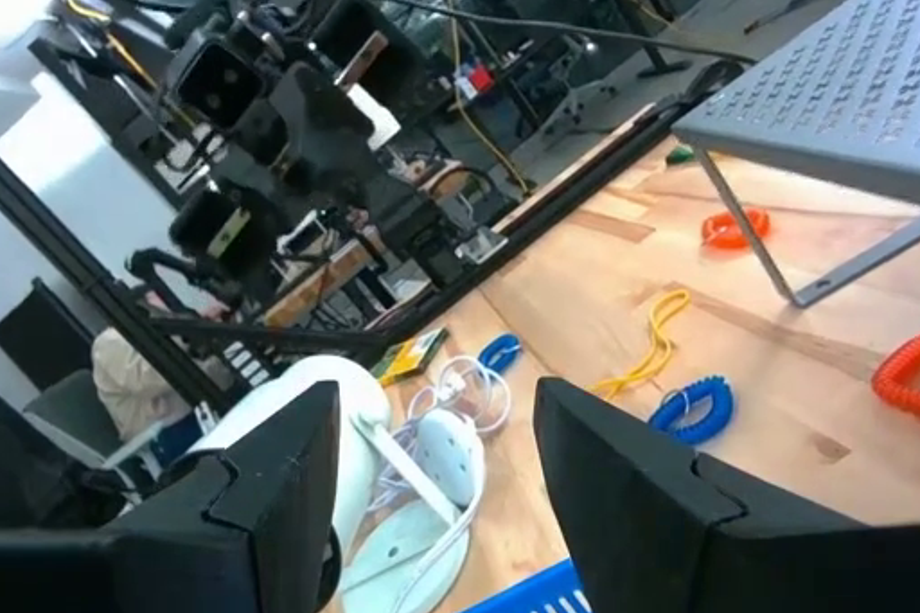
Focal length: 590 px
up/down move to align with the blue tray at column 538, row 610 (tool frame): 5.9 inches down
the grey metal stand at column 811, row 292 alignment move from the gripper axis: 9.5 inches right / 2.1 inches down
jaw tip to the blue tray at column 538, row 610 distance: 7.2 inches
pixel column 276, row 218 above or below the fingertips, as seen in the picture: above
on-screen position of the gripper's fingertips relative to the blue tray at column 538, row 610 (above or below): above
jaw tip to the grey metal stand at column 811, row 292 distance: 13.5 inches
